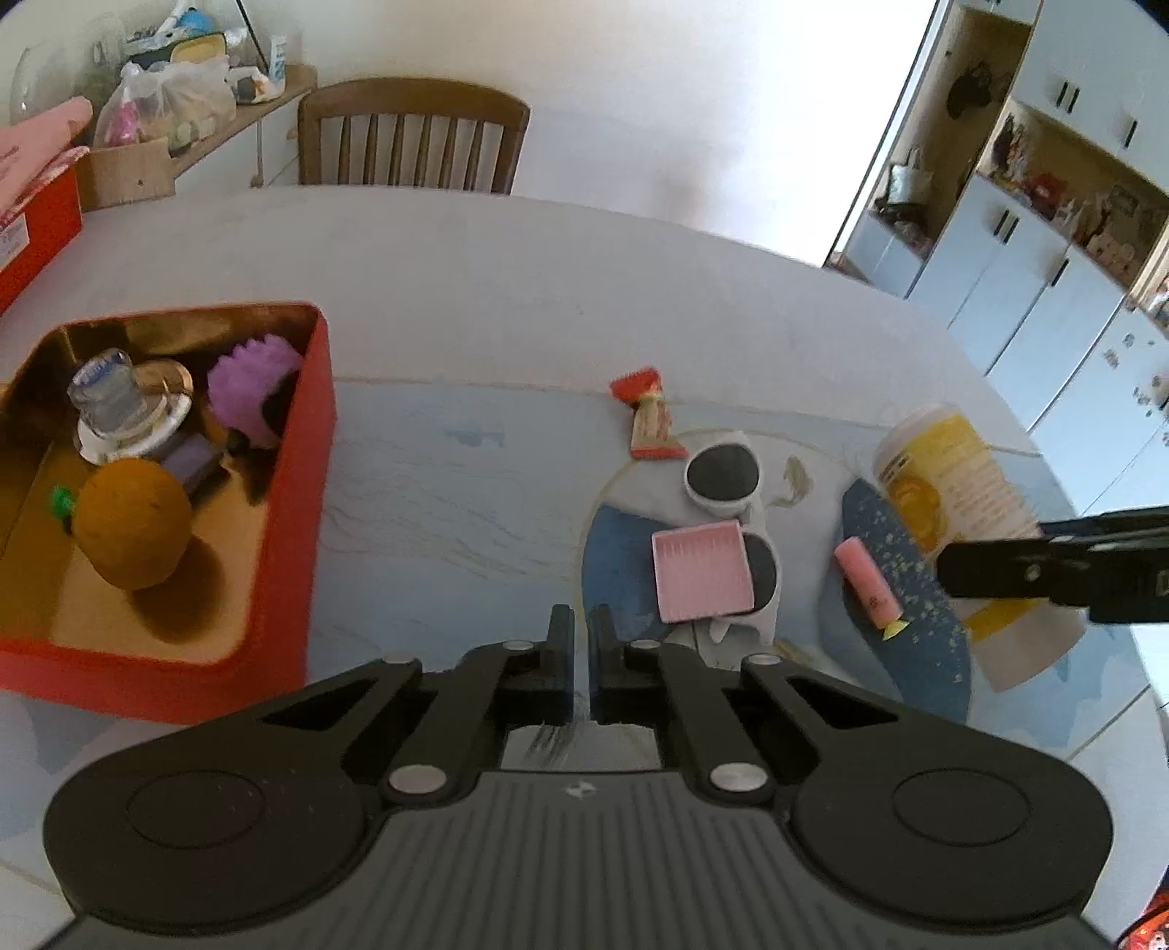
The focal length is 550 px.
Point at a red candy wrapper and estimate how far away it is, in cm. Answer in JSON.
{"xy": [639, 390], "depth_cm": 30.7}
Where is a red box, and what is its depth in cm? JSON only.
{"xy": [265, 664], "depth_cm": 14.2}
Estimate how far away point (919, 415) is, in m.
0.170
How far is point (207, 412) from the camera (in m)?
0.234
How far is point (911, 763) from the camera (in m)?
0.055
